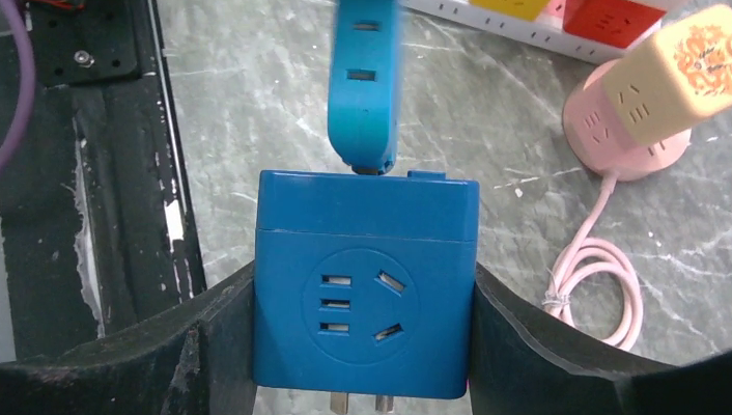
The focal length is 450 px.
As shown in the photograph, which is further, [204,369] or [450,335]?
[450,335]

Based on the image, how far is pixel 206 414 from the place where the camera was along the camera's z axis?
0.307 feet

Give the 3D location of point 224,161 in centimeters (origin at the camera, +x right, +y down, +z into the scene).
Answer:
(-10.8, -3.5, 35.0)

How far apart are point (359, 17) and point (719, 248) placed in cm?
41.4

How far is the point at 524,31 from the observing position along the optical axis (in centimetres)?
38.4

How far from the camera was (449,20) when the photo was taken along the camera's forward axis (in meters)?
0.397

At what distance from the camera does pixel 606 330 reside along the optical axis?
35.1 cm

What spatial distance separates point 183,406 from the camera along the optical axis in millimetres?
83

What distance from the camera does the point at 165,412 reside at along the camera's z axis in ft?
0.251

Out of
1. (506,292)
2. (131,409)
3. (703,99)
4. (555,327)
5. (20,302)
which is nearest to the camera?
(131,409)

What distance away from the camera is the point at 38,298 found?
311 millimetres

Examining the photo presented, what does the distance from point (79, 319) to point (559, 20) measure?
1.420 ft

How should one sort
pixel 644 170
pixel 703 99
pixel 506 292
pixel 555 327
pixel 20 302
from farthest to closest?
pixel 644 170 > pixel 20 302 > pixel 703 99 > pixel 506 292 > pixel 555 327

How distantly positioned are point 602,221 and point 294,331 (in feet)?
1.097

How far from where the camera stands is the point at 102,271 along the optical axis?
1.055 ft

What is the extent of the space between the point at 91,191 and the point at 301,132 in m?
0.158

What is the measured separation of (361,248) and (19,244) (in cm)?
31.3

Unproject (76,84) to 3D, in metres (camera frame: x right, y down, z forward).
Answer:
(-0.218, -0.093, 0.346)

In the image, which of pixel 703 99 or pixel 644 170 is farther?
pixel 644 170

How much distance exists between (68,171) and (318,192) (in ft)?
0.971

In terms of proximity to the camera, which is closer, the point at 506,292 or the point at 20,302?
the point at 506,292

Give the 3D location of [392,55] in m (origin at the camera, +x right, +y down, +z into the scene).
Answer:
(0.007, -0.038, 0.112)

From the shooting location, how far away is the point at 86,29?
35.3 cm
